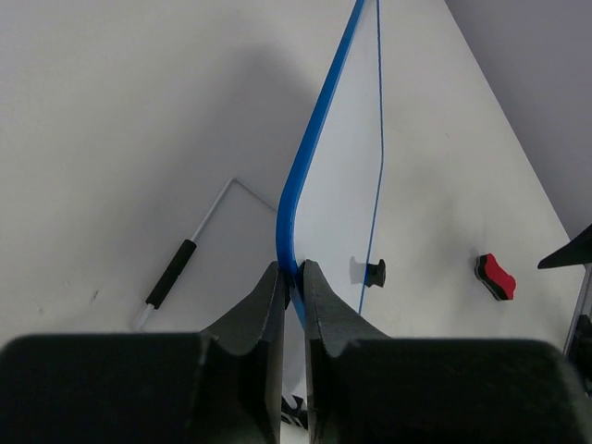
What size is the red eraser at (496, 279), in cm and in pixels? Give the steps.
Actual size ≈ 7.6 cm
Edge pixels: (477, 258), (513, 297)
Size in pixels = sqrt((513 - 477)^2 + (297 - 258)^2) = 53 px
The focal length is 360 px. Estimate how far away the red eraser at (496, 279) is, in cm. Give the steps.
Distance = focal length * actual size / size in pixels = 360 * 7.6 / 53 = 51.6 cm
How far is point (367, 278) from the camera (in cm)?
36.6
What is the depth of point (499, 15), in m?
0.772
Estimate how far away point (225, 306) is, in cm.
27.8
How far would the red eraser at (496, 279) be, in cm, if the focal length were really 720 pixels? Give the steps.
Distance = focal length * actual size / size in pixels = 720 * 7.6 / 53 = 103.2 cm
